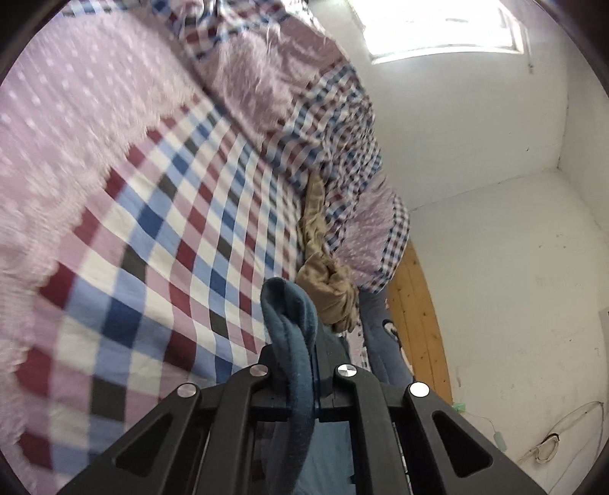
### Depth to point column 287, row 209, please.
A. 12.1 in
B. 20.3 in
B.

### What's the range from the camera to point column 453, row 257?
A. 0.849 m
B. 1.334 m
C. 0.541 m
B.

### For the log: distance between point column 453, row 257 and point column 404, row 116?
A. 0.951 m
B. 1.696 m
A.

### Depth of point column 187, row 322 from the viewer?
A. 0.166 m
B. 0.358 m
A.

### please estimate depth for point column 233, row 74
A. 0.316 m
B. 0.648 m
A.

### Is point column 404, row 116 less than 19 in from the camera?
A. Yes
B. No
B.

